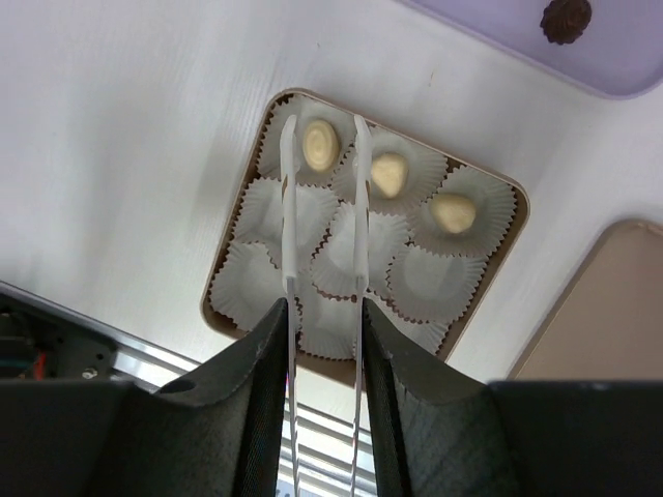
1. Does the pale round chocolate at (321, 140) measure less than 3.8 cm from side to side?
yep
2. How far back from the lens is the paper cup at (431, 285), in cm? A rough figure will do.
33
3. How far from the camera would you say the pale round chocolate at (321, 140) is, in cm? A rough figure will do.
29
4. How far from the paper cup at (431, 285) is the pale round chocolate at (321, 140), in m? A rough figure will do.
0.15
